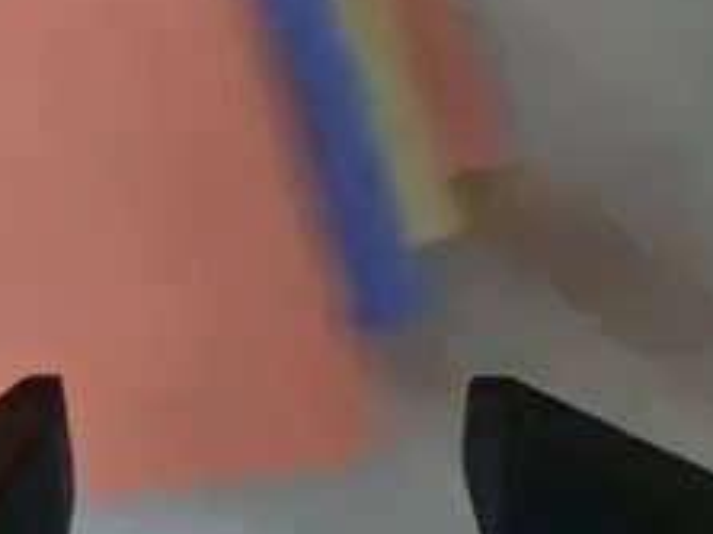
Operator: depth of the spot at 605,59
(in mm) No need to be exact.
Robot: 115 millimetres
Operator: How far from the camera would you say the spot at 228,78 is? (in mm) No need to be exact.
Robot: 121 millimetres
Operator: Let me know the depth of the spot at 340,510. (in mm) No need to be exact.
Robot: 136 millimetres
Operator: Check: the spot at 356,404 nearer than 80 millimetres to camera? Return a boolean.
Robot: false
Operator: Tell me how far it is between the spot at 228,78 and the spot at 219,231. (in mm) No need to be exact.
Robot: 19 millimetres
